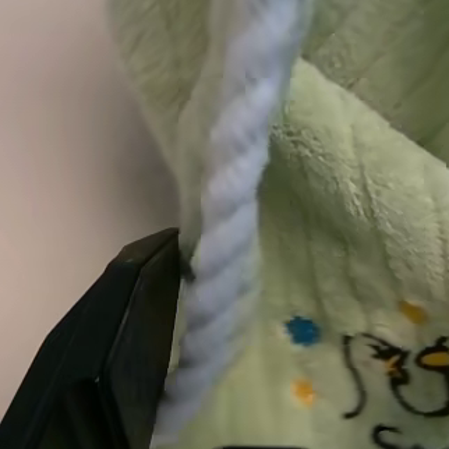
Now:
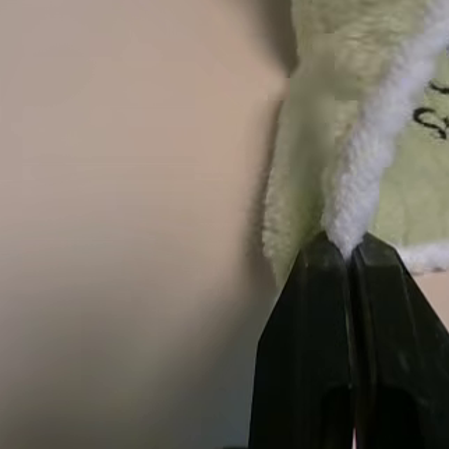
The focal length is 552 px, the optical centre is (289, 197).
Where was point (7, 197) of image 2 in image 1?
out of view
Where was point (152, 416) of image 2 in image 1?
out of view
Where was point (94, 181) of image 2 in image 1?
out of view
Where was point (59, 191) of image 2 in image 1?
out of view
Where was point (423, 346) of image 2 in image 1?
on the gripper
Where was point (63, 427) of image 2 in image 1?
out of view
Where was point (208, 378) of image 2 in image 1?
out of view
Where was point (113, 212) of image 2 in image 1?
out of view
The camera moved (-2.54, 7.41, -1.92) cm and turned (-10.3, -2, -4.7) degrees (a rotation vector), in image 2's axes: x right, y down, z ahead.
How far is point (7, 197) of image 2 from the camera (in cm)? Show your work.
In image 1: out of view, so can't triangulate
Depth ≈ 14.2 cm
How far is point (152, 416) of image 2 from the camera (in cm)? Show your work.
In image 1: out of view, so can't triangulate
Depth ≈ 12.8 cm
